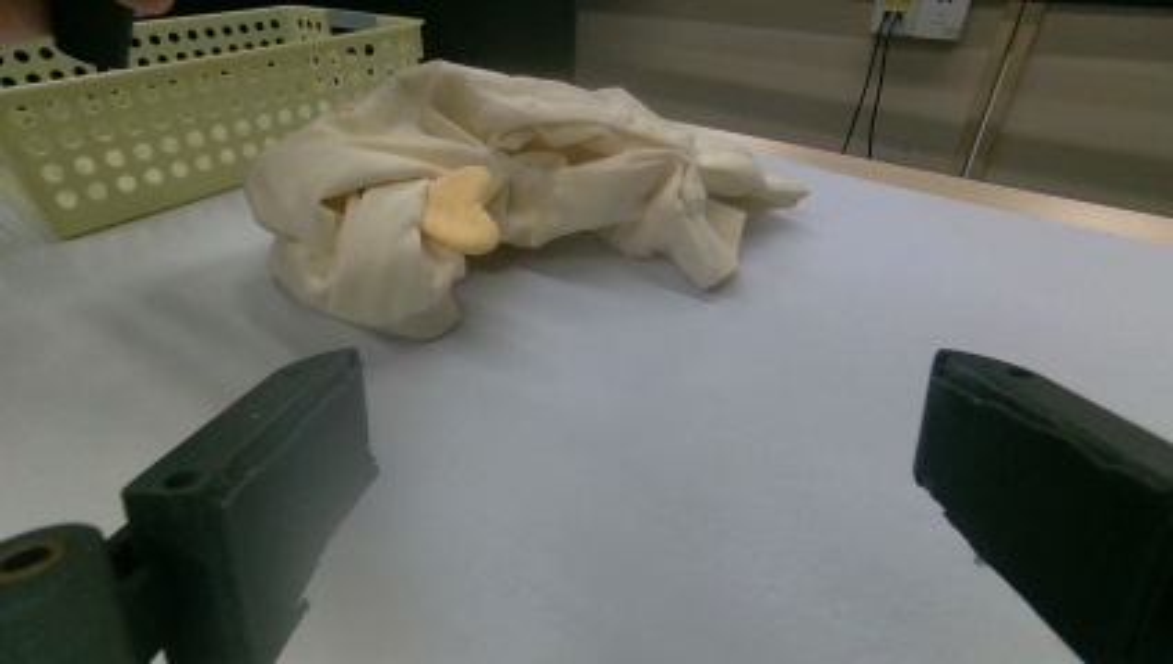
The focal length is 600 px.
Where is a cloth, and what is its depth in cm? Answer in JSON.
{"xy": [527, 167], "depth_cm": 28.7}
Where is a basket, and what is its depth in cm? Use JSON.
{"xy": [167, 112], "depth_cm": 35.2}
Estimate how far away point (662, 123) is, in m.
0.310
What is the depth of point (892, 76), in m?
1.299
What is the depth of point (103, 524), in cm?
18.2
